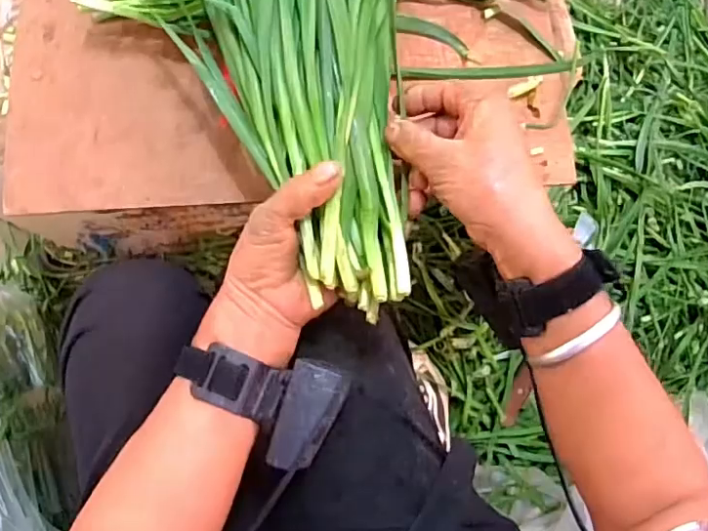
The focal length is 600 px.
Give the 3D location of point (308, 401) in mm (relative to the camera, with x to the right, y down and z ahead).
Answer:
(-26, 80, 343)

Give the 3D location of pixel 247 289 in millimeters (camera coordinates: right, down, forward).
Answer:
(-63, 15, 356)

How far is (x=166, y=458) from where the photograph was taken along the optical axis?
1.022 ft

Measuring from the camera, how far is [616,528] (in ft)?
1.007

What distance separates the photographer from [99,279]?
0.366 meters

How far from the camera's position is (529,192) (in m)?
0.314

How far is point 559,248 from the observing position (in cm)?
31.2

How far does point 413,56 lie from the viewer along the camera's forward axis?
0.438 metres

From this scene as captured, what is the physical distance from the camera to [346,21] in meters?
0.352

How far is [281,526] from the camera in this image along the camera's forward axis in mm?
419

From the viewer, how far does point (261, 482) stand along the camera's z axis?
351 millimetres
